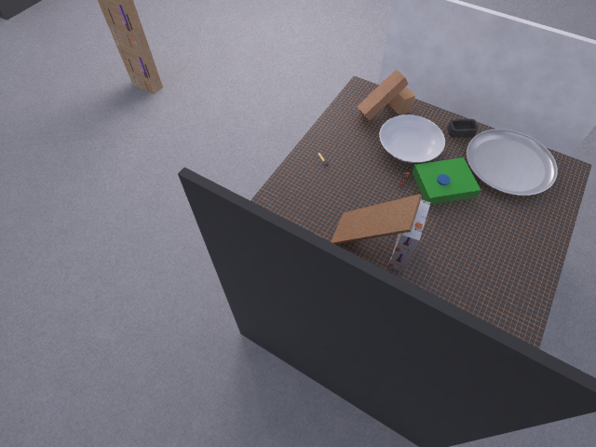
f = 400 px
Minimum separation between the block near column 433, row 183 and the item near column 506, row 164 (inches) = 0.5
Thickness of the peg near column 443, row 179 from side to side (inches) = 1.3
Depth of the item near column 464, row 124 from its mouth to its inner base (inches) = 0.8
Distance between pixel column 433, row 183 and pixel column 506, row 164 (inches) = 9.8
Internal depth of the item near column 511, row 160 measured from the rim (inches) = 0.6
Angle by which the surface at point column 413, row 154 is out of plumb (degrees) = 87
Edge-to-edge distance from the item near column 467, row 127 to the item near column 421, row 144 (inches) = 1.7
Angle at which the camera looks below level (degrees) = 57
